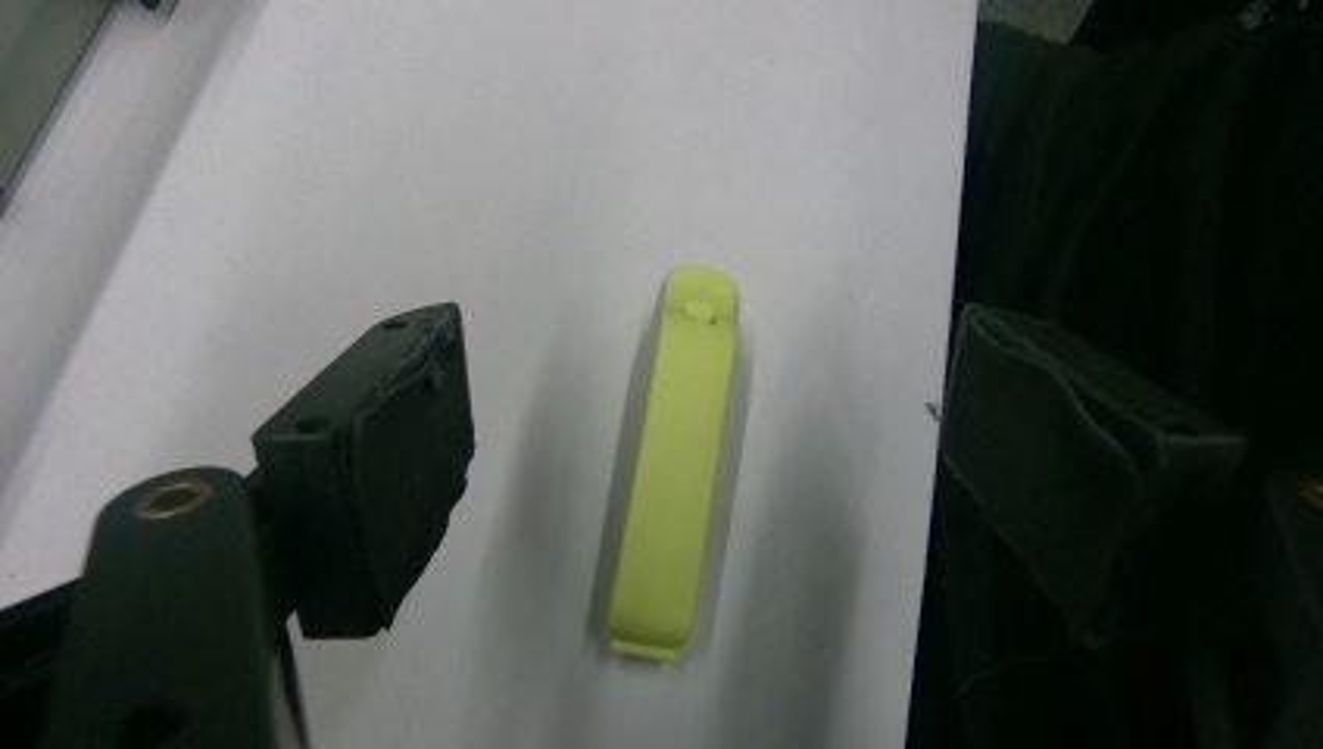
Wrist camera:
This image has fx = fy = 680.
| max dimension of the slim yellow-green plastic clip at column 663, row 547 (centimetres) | 7 |
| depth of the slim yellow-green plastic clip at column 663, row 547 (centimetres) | 11 |
